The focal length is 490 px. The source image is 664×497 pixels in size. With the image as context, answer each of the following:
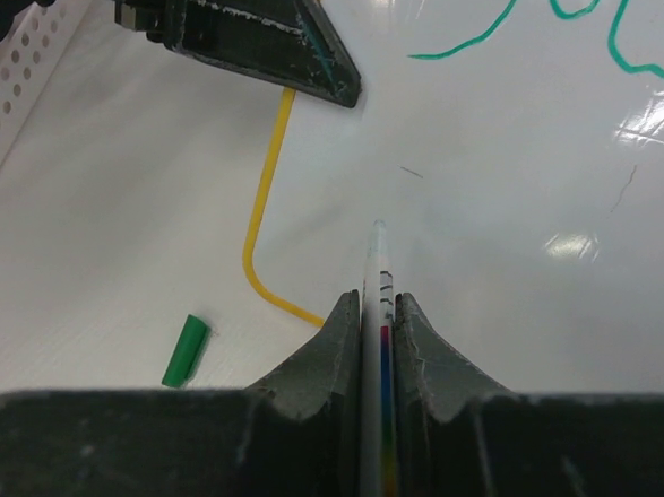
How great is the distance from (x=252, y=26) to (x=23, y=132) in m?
0.24

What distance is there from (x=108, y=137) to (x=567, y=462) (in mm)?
388

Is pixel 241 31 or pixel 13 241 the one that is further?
pixel 13 241

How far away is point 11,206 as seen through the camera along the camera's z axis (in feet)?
1.12

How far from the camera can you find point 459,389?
75 millimetres

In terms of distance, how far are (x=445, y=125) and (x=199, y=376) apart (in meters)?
0.20

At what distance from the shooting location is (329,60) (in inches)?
8.23

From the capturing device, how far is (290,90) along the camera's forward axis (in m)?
0.24

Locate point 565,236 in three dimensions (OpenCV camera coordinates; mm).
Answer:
(109, -6, 217)

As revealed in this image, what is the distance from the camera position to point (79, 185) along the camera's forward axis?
34.9 centimetres

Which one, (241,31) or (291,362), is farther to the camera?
(241,31)

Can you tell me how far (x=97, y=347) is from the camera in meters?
0.30

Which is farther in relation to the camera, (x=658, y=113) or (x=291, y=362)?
(x=658, y=113)

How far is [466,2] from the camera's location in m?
0.19

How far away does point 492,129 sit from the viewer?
20.7 centimetres

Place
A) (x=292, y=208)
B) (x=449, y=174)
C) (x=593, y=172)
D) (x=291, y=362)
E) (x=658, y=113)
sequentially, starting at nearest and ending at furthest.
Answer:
(x=291, y=362)
(x=658, y=113)
(x=593, y=172)
(x=449, y=174)
(x=292, y=208)

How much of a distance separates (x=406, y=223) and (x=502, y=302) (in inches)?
2.53

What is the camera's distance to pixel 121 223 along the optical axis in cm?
33.8

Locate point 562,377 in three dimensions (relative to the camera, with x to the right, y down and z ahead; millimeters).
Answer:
(123, 69, 248)

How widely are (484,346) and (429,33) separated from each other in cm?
16.0

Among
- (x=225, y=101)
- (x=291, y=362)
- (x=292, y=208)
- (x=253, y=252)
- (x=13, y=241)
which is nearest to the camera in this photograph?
(x=291, y=362)

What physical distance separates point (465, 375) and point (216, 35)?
7.53 inches

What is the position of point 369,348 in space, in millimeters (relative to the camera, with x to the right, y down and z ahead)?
(10, 25, 124)
